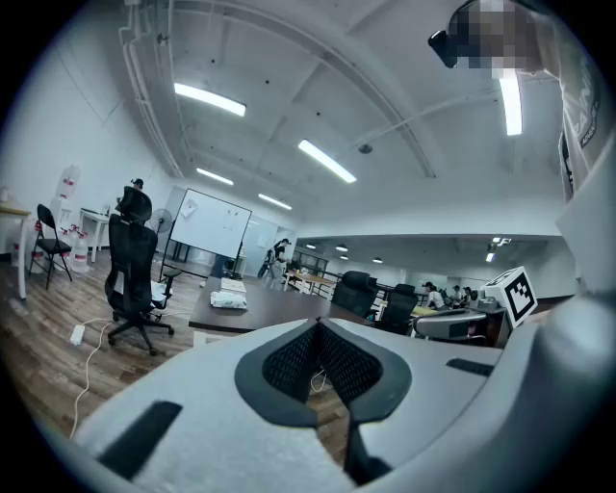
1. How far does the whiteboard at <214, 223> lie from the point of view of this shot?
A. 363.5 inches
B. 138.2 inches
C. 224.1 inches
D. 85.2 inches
D. 85.2 inches
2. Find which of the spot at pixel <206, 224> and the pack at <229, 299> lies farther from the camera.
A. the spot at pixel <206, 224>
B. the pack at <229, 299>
A. the spot at pixel <206, 224>
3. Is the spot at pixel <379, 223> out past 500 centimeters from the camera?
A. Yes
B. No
B. No
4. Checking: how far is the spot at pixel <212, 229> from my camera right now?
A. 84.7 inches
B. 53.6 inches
A. 84.7 inches
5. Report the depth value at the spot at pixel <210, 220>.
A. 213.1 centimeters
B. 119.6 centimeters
A. 213.1 centimeters
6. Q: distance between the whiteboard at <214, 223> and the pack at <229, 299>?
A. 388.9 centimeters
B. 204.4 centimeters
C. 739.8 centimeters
B. 204.4 centimeters
